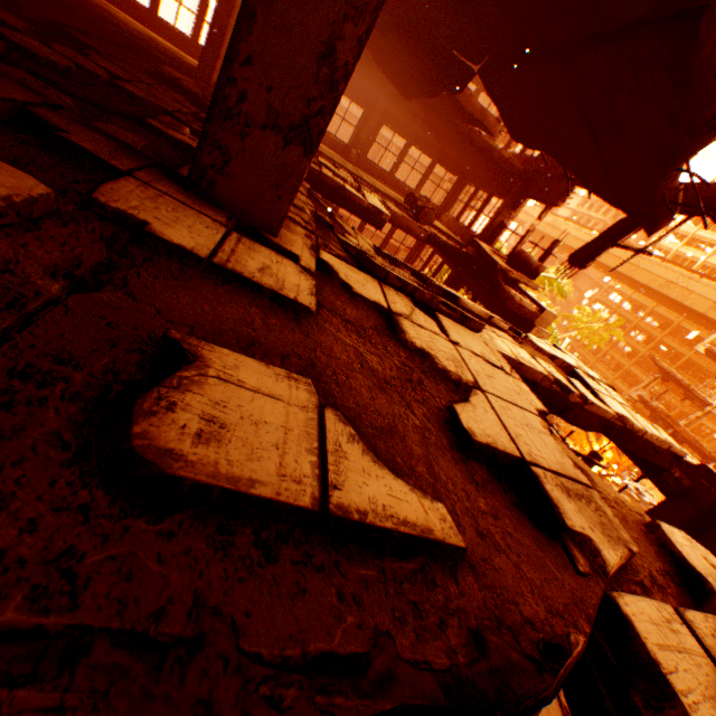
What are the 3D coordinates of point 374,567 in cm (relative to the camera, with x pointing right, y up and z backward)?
(4, -54, -91)

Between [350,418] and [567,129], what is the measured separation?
5.84m

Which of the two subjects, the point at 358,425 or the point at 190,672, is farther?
the point at 358,425

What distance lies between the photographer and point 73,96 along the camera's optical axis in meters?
2.78

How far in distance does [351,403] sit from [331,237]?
106 inches

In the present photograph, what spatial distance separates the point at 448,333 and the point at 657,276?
55257 mm

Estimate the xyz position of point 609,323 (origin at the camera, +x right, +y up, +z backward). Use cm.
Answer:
(3495, 475, -4981)

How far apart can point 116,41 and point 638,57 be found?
6.91 meters

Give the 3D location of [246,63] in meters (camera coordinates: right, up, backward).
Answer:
(-0.58, 1.53, -1.86)

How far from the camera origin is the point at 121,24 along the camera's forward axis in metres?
8.36

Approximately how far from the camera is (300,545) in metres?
0.85

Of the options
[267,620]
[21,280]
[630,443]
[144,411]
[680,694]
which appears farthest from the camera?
[630,443]

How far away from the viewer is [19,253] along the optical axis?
1.12m

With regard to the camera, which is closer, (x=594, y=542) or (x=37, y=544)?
(x=37, y=544)

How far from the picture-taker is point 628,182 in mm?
4738

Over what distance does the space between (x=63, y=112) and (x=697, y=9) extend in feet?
14.6

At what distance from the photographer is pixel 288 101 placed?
1967 mm

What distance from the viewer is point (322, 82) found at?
76.2 inches

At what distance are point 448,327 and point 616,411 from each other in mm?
2886

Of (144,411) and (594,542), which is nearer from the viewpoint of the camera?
(144,411)

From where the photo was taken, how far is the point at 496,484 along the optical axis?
167cm

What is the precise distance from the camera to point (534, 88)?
5.08m

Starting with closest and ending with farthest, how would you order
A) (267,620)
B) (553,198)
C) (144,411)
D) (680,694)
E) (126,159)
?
(267,620) → (144,411) → (680,694) → (126,159) → (553,198)
